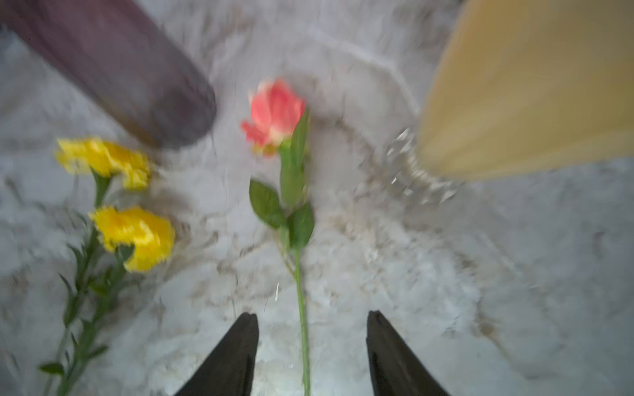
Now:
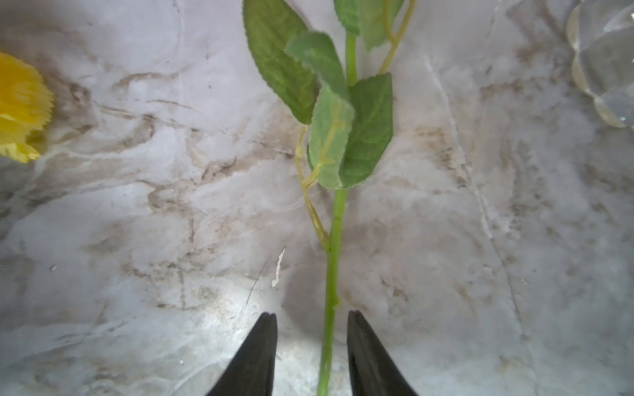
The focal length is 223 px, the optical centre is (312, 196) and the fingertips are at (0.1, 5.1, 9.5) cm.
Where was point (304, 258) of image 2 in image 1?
[288, 285]
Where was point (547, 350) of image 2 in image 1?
[406, 312]
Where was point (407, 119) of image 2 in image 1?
[324, 215]
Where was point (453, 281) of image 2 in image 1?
[357, 285]
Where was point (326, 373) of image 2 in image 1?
[305, 340]
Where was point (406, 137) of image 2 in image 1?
[325, 222]
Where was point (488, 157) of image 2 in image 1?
[362, 226]
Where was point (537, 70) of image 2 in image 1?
[374, 187]
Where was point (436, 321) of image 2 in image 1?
[352, 305]
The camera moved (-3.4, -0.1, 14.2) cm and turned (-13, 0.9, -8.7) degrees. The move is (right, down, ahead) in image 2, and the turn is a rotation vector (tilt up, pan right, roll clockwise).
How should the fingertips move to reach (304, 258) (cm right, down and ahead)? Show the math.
In image 1: (288, 285)
Lens distortion: small, but non-square pixels can throw off triangulation
Depth ≈ 10.9 cm
Right of the camera ≈ -0.4 cm
Down from the camera ≈ 2.8 cm
Offset = (right, down, depth) - fingertips = (-0.4, 2.8, 10.9) - (0.1, 5.1, 9.5) = (-0.5, -2.3, 1.4) cm
Is that point where the fingertips would close? no
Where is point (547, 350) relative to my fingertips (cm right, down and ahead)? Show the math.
In image 1: (406, 312)
Lens distortion: small
With the camera's turn undone = (406, 312) rotated by (13, -0.9, 8.7) degrees = (381, 264)
Parallax in x = 381 - 547 = -166 px
Pixels from centre = 381 - 312 = 69 px
Depth = (focal length × move right - pixels from centre × move ahead) / parallax = (223 × (-3.4) - 69 × 14.2) / (-166) = (-758.2 - 979.8) / (-166) = -1738 / (-166) = 10.5 cm
Right of the camera ≈ 11.1 cm
Down from the camera ≈ 6.8 cm
Offset = (right, down, depth) - fingertips = (11.1, 6.8, 10.5) - (0.1, 5.1, 9.5) = (11.0, 1.7, 1.0) cm
Is that point where the fingertips would close? no
